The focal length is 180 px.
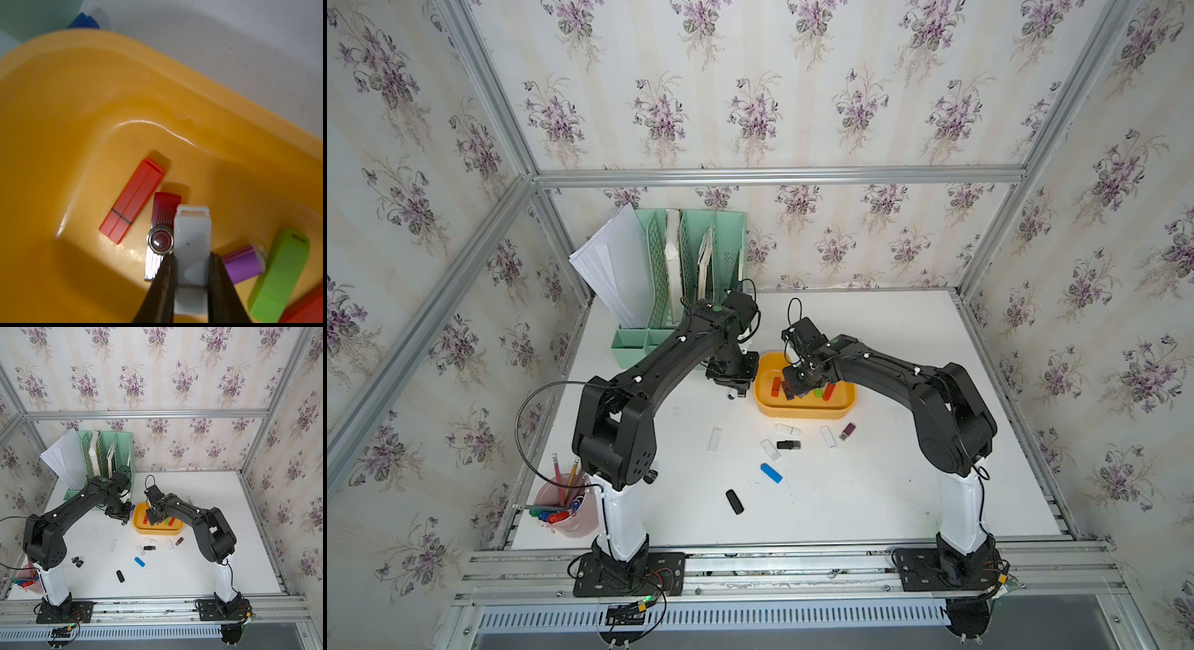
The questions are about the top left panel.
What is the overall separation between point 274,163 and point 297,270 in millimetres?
64

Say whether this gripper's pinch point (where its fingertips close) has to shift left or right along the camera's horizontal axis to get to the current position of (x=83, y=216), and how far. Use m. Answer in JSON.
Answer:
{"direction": "left", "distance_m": 0.066}

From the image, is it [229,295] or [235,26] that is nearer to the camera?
[229,295]

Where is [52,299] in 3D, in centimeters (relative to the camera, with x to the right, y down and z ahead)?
(-7.1, 8.5, 13.1)

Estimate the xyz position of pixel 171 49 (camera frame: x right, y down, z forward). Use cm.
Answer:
(0.7, -6.9, 12.0)

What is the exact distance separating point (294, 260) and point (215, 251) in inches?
1.92

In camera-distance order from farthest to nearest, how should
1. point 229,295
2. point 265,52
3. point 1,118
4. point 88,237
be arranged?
point 88,237 → point 265,52 → point 1,118 → point 229,295

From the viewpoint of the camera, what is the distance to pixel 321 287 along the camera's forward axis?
105 millimetres

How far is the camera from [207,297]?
0.078 meters

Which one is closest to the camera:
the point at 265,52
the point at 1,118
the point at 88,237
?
the point at 1,118

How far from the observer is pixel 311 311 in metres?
0.104

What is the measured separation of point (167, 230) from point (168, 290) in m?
0.043

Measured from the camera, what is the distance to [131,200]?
0.122 m

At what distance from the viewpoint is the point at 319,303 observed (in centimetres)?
10.3

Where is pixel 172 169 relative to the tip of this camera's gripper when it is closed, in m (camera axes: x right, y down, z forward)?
(-0.006, -0.045, 0.027)

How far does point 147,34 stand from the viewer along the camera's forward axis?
0.122 meters

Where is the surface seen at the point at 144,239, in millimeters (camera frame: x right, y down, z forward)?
(-11, 50, 128)

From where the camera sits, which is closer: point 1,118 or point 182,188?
point 1,118

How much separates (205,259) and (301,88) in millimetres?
114

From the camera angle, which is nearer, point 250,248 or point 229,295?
point 229,295

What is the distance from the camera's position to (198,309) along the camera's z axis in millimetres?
80

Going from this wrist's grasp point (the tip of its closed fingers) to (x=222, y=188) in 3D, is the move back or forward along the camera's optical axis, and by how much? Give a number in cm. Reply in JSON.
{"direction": "forward", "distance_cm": 2.1}

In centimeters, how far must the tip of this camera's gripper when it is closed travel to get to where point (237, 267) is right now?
4.2

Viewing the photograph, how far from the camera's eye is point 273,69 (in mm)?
108

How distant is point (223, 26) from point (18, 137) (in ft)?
0.427

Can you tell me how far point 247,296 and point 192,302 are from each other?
0.208ft

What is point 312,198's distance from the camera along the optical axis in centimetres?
10.3
